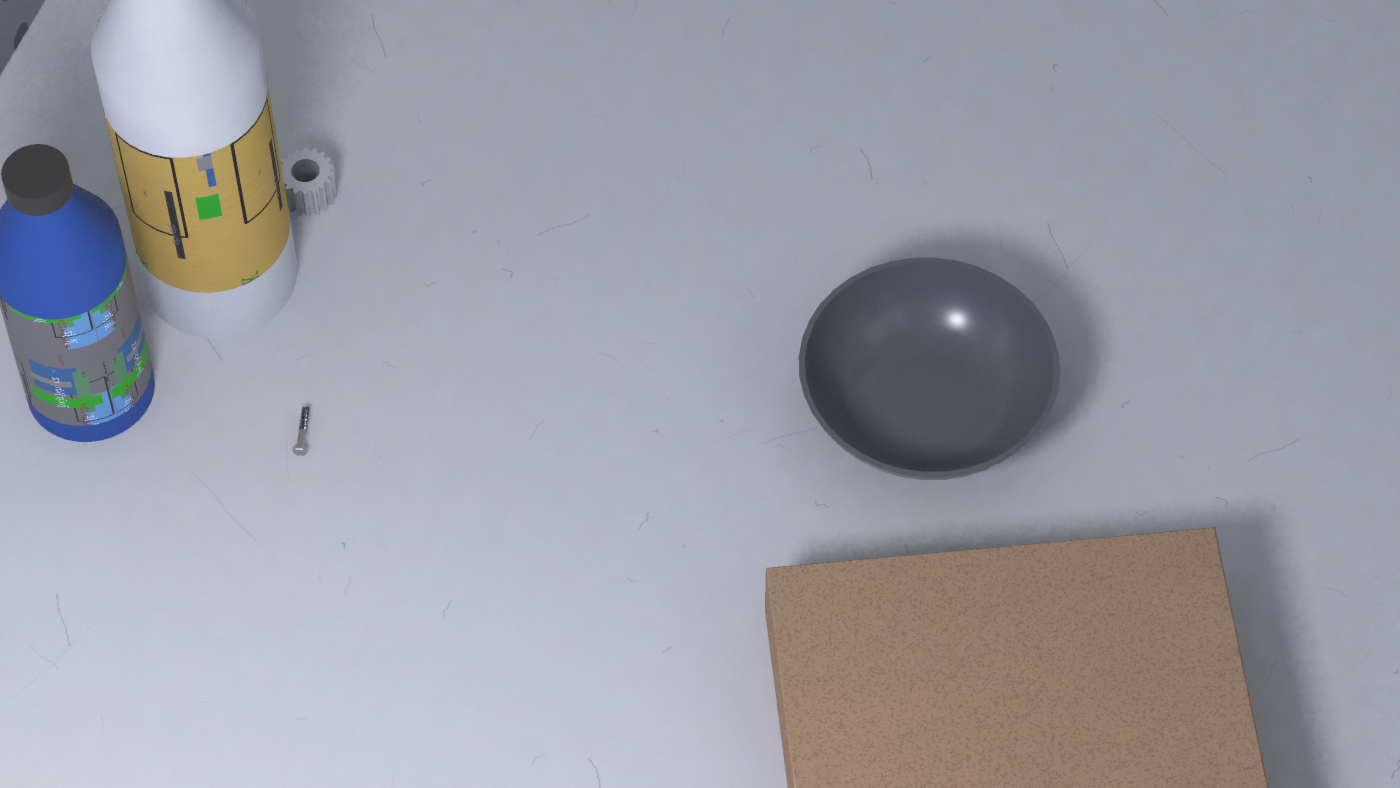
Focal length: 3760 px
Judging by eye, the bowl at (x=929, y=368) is 1.82 metres from the camera.
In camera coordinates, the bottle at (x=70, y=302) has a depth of 1.70 metres.
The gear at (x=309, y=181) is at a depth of 1.86 metres.
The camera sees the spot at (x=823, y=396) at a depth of 1.79 metres.
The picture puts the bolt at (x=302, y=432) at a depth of 1.80 metres.
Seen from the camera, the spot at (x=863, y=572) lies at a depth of 1.72 metres.
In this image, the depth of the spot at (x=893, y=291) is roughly 1.82 metres.
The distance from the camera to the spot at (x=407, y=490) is 1.79 metres.
